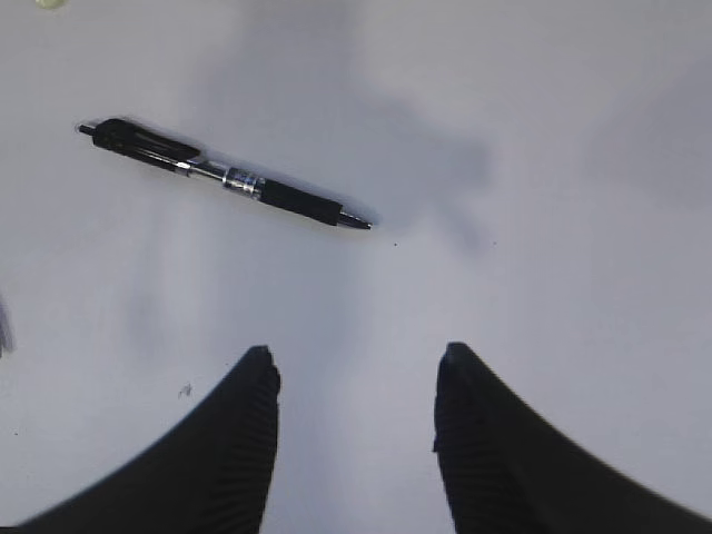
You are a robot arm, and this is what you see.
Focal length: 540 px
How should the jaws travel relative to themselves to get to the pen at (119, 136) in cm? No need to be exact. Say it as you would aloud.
left eleven centimetres; up one centimetre; forward sixteen centimetres

